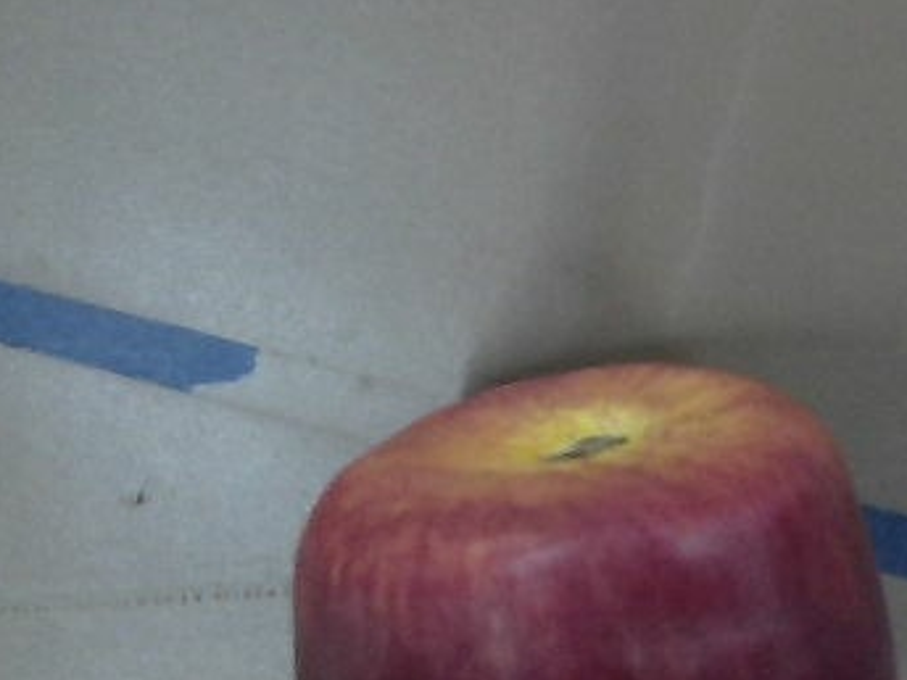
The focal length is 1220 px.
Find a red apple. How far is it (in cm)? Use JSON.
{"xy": [599, 665], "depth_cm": 12.1}
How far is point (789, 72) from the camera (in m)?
0.17
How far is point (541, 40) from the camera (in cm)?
17.3
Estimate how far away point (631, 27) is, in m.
0.17
